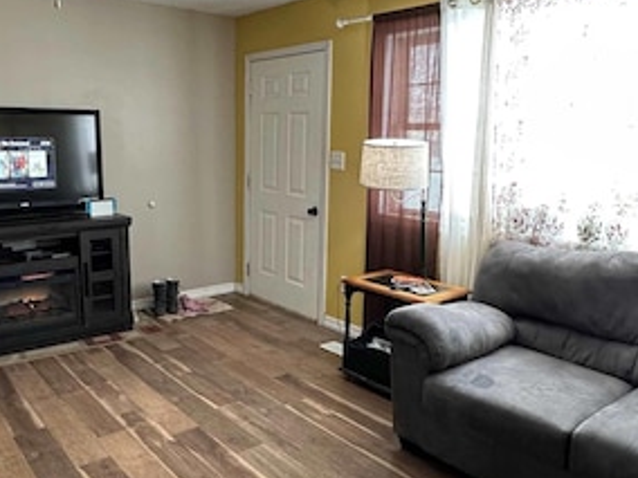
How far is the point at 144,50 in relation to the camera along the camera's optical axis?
4450 millimetres

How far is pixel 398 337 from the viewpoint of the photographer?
2.69 meters

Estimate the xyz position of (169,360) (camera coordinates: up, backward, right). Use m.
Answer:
(-0.77, -3.67, -0.98)

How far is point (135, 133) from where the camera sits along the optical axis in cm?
451

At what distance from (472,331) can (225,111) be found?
319cm

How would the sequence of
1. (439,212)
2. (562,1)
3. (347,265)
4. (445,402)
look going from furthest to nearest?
1. (347,265)
2. (439,212)
3. (562,1)
4. (445,402)

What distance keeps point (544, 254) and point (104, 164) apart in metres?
3.17

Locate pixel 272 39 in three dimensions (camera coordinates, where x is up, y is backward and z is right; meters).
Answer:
(1.63, -4.65, -0.40)

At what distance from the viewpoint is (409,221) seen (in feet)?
12.4

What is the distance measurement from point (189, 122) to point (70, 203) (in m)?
1.32

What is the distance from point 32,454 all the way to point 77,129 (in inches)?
91.0

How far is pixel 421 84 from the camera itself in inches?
143

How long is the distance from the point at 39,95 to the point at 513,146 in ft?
10.3

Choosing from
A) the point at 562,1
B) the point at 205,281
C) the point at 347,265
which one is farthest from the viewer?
the point at 205,281

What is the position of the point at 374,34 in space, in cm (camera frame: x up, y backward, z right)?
(136, -387, 33)

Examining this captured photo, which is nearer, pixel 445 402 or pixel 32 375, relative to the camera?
pixel 445 402

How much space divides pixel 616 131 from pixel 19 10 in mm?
3707

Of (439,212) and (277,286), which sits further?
(277,286)

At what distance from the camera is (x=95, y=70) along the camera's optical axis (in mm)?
4197

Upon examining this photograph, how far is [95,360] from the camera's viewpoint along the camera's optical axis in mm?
3609

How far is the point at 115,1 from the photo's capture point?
167 inches

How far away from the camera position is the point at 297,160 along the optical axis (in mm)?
4537
